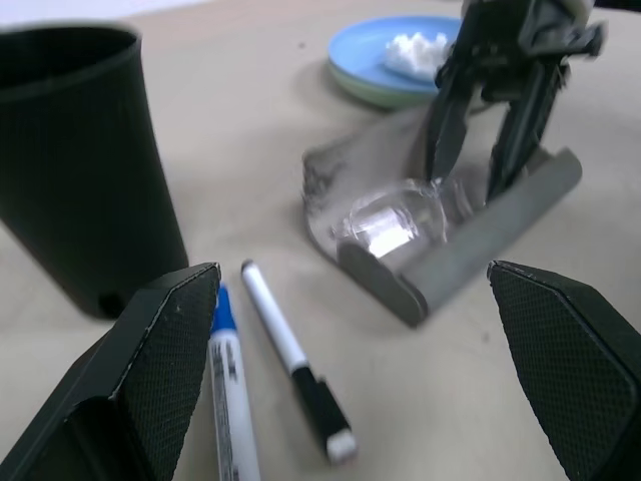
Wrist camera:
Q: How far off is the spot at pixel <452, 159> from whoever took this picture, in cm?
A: approximately 23.9 cm
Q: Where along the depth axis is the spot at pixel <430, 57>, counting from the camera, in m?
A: approximately 0.376 m
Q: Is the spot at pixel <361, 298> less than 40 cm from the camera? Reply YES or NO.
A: YES
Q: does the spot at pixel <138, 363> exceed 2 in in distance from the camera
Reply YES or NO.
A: YES
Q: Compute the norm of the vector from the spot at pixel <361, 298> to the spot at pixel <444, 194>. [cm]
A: approximately 9.0 cm
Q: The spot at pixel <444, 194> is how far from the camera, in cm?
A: approximately 23.6 cm
